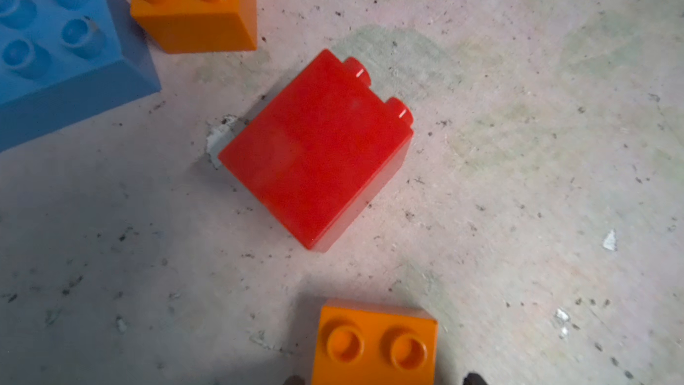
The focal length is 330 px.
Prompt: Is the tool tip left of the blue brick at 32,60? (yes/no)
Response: No

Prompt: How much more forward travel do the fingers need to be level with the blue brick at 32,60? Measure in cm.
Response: 3 cm forward.

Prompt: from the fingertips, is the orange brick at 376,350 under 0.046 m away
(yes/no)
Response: Yes

